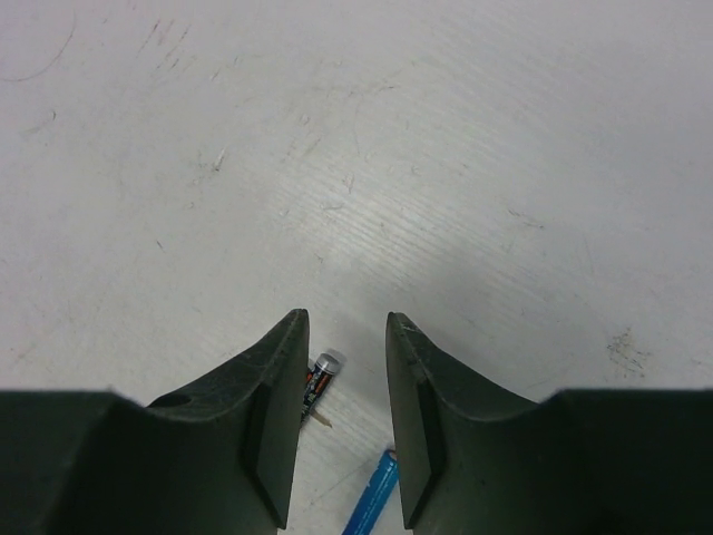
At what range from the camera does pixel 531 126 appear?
0.182m

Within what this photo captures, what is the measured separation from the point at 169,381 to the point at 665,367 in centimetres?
21.2

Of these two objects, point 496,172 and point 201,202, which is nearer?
point 496,172

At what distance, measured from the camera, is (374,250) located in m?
0.191

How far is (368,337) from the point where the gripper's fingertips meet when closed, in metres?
0.044

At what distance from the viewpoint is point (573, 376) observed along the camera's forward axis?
176mm

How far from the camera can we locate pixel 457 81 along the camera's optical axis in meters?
0.188

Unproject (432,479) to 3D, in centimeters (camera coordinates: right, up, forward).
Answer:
(1.2, -3.2, 6.5)

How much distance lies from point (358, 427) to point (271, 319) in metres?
0.061

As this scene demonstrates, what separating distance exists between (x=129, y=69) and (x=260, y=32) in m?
0.069

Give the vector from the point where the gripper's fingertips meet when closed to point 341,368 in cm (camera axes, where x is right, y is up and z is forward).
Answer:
(-0.3, -2.6, 4.3)

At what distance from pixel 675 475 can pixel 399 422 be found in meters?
0.082

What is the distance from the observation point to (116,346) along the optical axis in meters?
0.211

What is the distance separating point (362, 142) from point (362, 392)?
0.360 ft

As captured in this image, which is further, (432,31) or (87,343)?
(87,343)

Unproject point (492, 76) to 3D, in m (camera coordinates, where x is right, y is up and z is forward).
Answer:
(0.059, 0.081, 0.186)

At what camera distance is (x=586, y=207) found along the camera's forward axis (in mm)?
177

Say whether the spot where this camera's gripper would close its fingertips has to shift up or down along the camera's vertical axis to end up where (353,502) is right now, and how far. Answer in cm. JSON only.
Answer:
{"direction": "down", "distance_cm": 8.3}

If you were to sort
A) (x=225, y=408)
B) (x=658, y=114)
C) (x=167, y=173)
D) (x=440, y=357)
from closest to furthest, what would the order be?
(x=225, y=408), (x=440, y=357), (x=658, y=114), (x=167, y=173)

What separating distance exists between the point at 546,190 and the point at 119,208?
0.197m

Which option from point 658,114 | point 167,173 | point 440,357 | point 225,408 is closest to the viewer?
point 225,408

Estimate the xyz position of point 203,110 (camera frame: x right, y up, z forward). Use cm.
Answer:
(-7.2, 7.4, 20.8)

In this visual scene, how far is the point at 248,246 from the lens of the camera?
201mm

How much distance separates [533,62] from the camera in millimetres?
183

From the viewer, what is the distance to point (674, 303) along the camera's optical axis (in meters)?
0.171

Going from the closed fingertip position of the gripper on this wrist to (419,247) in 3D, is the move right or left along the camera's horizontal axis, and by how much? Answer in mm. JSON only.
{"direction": "right", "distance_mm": 31}
